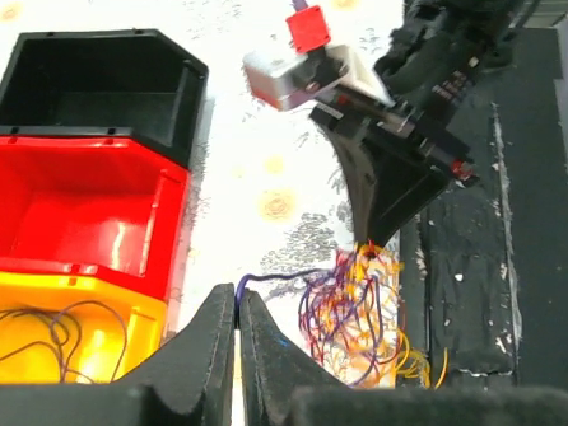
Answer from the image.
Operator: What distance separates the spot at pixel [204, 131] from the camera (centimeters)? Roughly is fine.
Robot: Approx. 50 cm
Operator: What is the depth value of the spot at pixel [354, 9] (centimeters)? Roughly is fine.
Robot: Approx. 56 cm
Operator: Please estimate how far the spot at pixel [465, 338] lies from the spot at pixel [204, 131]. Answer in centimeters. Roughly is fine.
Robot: Approx. 30 cm
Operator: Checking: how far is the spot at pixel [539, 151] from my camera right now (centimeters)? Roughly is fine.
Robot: Approx. 46 cm
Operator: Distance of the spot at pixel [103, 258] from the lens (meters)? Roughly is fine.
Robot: Approx. 0.44 m
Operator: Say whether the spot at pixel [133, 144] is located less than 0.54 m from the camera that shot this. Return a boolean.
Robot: True
